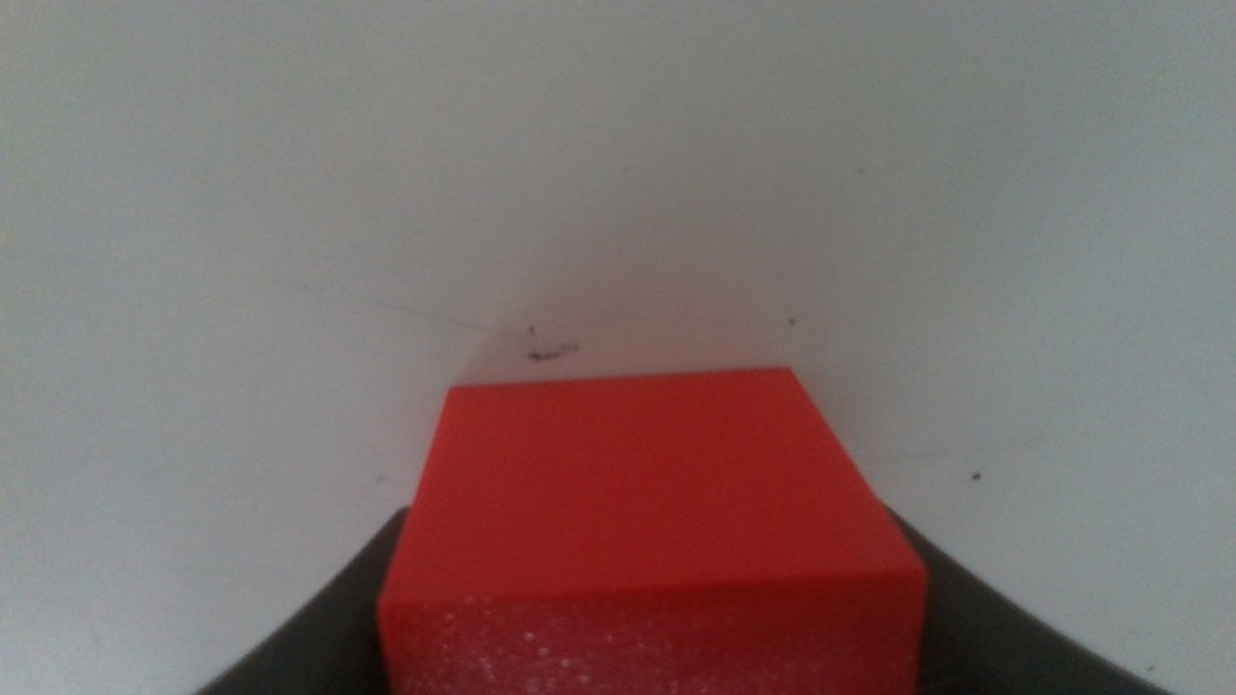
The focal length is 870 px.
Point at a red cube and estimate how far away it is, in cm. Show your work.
Position in the image: (653, 549)
Edge pixels: (402, 531), (897, 531)
Apparent span = 897 - 402 = 495 px
True span ~ 5.1 cm
Distance = focal length * true span / apparent span = 870 * 5.1 / 495 = 9.0 cm
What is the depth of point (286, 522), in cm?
12.6
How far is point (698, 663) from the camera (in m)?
0.085
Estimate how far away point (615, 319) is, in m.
0.120
